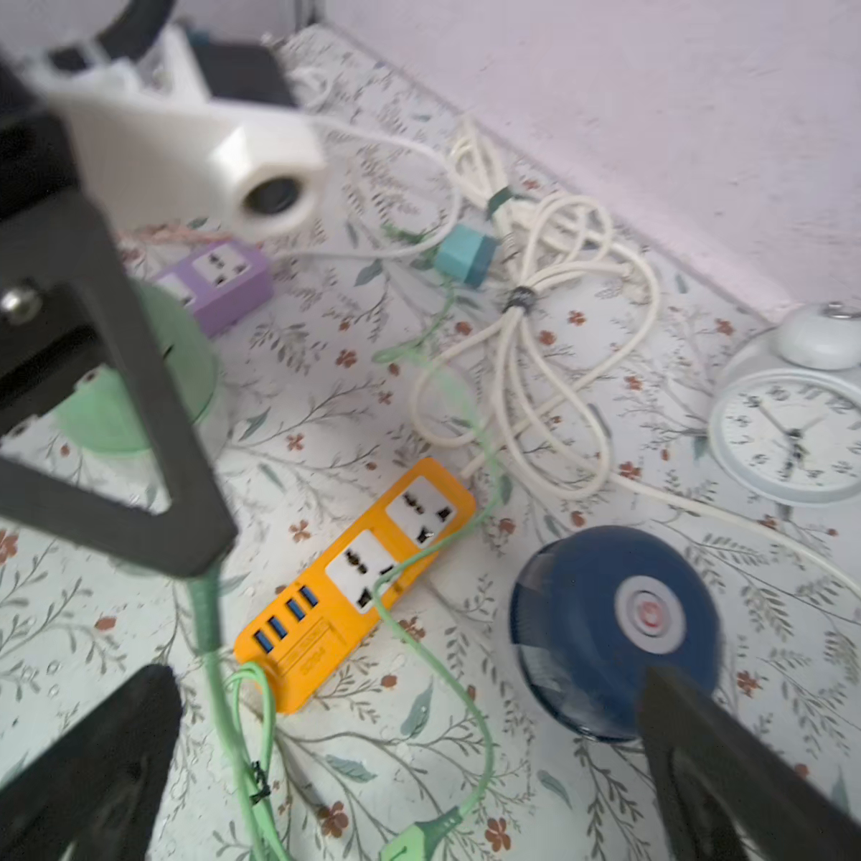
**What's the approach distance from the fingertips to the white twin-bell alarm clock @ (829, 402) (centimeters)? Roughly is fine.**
Close to 22 centimeters.

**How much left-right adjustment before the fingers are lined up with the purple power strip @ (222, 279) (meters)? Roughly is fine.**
For the purple power strip @ (222, 279): 0.15 meters left.

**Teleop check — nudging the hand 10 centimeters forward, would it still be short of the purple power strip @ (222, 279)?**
yes

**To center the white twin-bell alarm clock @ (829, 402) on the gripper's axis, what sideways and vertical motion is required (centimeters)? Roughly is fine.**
The alignment correction needed for the white twin-bell alarm clock @ (829, 402) in the tool frame is 26 centimeters right and 4 centimeters down.

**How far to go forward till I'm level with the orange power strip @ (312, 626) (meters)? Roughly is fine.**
Still 0.13 meters.

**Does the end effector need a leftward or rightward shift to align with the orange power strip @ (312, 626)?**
The orange power strip @ (312, 626)? left.

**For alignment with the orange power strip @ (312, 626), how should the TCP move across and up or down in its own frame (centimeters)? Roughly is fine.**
The sideways and vertical offset from the gripper's axis to the orange power strip @ (312, 626) is 6 centimeters left and 13 centimeters down.

